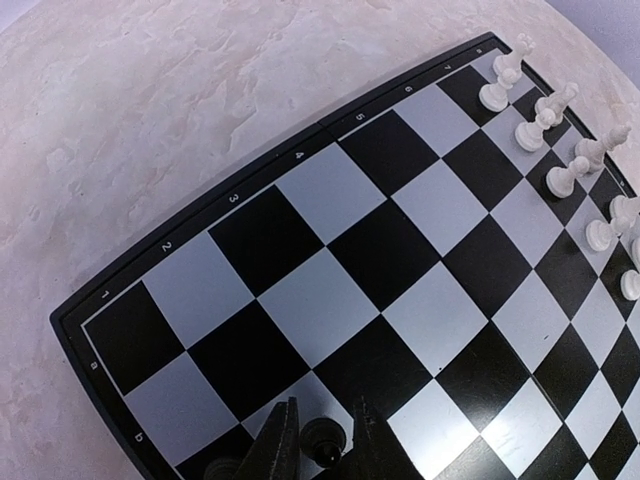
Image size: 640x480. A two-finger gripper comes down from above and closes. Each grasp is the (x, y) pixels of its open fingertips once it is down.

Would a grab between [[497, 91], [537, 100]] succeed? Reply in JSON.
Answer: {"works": false, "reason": "misses"}

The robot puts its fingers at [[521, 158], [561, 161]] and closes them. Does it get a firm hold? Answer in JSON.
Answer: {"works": false, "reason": "slips"}

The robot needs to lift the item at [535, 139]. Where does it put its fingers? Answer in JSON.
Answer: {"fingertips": [[507, 116], [555, 154]]}

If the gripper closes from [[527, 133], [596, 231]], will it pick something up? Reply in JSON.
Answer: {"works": false, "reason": "blocked"}

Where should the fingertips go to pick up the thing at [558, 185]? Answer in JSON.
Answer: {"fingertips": [[547, 158], [579, 205]]}

